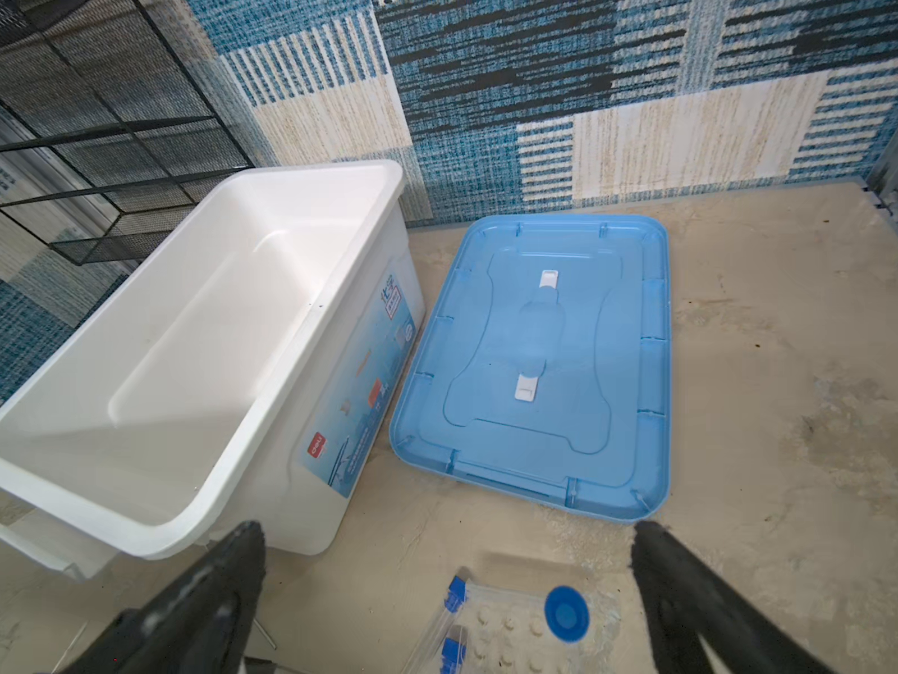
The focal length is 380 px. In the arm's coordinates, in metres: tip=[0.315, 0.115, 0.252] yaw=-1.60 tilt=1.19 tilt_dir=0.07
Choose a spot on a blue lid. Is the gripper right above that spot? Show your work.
Blue lid: pixel (535, 408)
Spot straight below the gripper: (527, 635)
Error right in the picture ~ 0.031 m
Error up in the picture ~ 0.160 m
Picture right, in the arm's axes = (cos(yaw), sin(yaw)) = (cos(-1.60), sin(-1.60)) = (-0.029, -1.000)
Picture up, in the arm's axes = (-sin(yaw), cos(yaw)) = (1.000, -0.029)
Move = error right * picture right + error up * picture up = 0.031 * (-0.029, -1.000) + 0.160 * (1.000, -0.029) = (0.159, -0.036) m
New position = tip + move = (0.315, 0.115) + (0.159, -0.036) = (0.474, 0.079) m
Length of the move = sqrt(0.159**2 + (-0.036)**2) = 0.163 m
Lined up (within 0.02 m)? 0.163 >= 0.02, so no
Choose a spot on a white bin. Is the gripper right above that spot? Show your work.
White bin: pixel (198, 417)
Spot straight below the gripper: (527, 635)
Error right in the picture ~ -0.312 m
Error up in the picture ~ 0.177 m
Picture right, in the arm's axes = (cos(yaw), sin(yaw)) = (cos(-1.60), sin(-1.60)) = (-0.029, -1.000)
Picture up, in the arm's axes = (-sin(yaw), cos(yaw)) = (1.000, -0.029)
Move = error right * picture right + error up * picture up = -0.312 * (-0.029, -1.000) + 0.177 * (1.000, -0.029) = (0.186, 0.307) m
New position = tip + move = (0.315, 0.115) + (0.186, 0.307) = (0.501, 0.422) m
Length of the move = sqrt(0.186**2 + 0.307**2) = 0.359 m
Lined up (within 0.02 m)? 0.359 >= 0.02, so no
